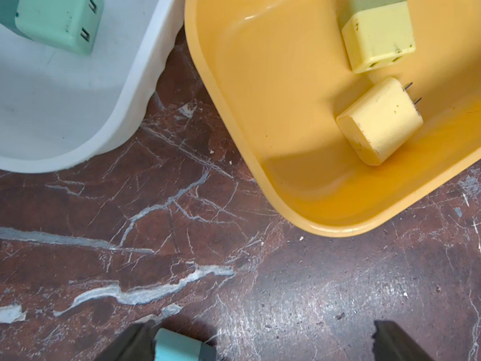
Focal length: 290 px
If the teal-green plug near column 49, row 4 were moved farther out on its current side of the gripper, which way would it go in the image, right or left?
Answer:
Left
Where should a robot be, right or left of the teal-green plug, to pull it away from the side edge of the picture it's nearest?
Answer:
Right
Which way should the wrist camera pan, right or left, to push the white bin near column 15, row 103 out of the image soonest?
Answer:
Right
